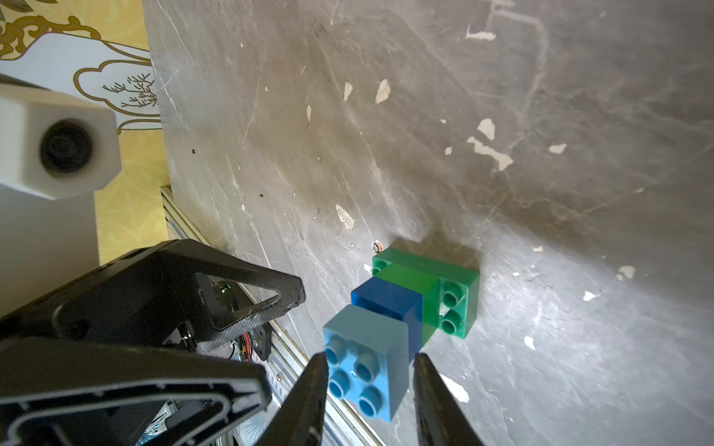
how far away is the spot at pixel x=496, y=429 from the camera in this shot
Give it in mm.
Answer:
163 millimetres
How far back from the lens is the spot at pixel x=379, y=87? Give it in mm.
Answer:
157 millimetres
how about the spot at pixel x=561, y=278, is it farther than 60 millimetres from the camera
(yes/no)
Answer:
yes
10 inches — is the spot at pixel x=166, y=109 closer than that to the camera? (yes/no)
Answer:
no
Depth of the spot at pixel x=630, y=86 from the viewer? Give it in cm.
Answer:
9.3 centimetres
